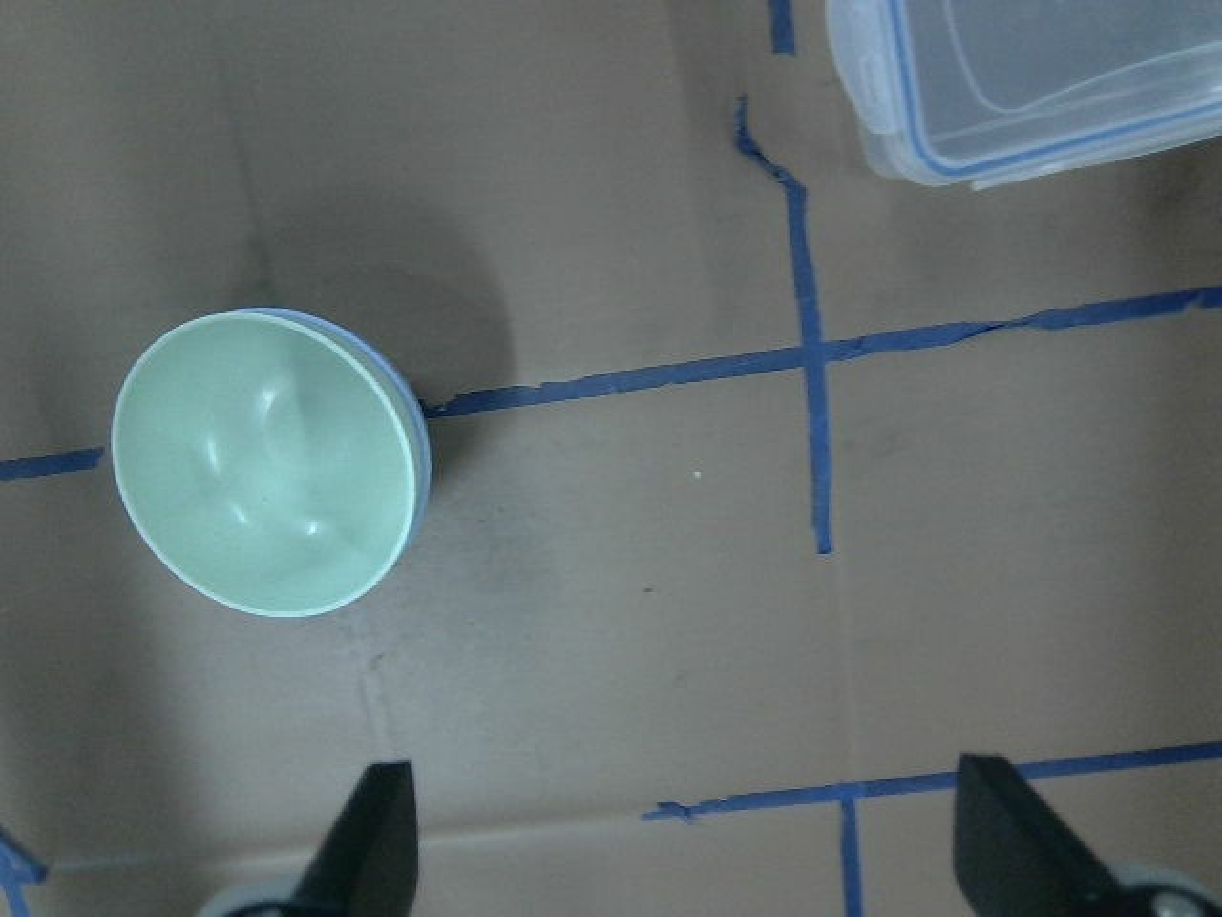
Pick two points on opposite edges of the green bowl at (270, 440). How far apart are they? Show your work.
Actual span ≈ 13.6 cm
Edge pixels: (113, 463), (428, 463)
Apparent span = 428 − 113 = 315 px
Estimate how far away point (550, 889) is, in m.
0.494
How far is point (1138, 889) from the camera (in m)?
0.106
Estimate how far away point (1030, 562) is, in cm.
43.7
